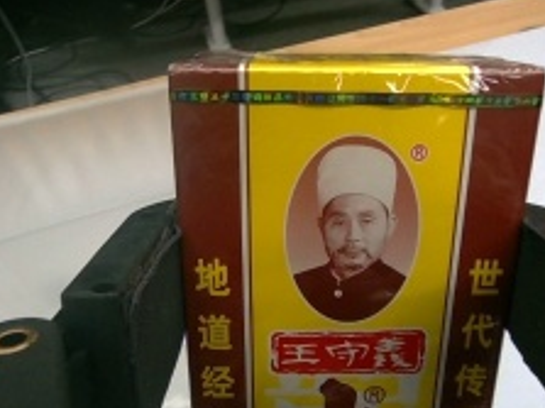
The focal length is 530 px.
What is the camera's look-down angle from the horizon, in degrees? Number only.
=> 46
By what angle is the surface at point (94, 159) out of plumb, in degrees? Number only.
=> 11
